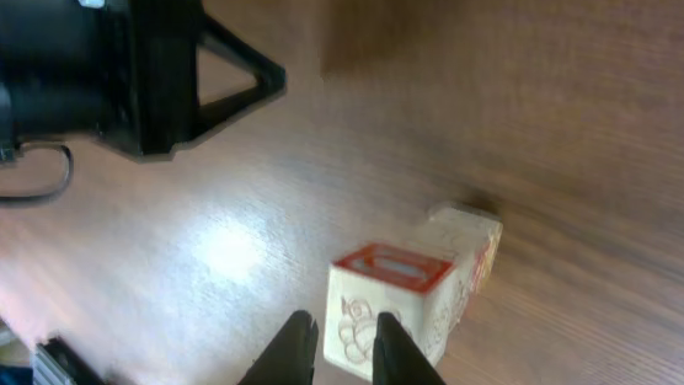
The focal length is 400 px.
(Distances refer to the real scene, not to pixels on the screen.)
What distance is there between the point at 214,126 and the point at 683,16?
21.0 centimetres

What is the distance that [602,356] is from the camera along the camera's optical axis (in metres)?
0.190

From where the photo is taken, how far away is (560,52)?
18.3 cm

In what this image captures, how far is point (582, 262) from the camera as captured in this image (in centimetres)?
18.9

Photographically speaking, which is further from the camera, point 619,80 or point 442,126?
point 442,126

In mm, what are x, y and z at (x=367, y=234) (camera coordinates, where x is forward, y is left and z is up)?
(247, -15, -26)

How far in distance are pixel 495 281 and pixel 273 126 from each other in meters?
0.170

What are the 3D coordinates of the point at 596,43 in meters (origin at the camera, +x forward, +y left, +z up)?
(0.176, -0.113, 0.067)

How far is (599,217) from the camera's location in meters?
0.183

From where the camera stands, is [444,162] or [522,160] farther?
[444,162]

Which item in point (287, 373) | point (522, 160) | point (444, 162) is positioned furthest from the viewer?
point (444, 162)

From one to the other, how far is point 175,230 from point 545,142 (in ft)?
0.956

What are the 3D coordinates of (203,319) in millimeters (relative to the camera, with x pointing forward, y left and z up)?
(337, 117, -107)

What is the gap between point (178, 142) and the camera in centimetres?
17.9

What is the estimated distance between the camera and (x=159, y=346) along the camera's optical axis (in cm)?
37.6

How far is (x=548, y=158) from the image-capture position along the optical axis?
0.191m

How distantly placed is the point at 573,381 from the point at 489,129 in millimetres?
132

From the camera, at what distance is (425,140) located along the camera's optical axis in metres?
0.221

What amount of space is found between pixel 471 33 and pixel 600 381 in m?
0.181

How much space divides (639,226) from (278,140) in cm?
20.7

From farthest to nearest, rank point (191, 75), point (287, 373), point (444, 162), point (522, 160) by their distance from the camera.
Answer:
point (444, 162)
point (522, 160)
point (191, 75)
point (287, 373)

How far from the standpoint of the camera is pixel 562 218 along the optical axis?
191 millimetres

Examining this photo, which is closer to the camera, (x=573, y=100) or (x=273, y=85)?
(x=573, y=100)
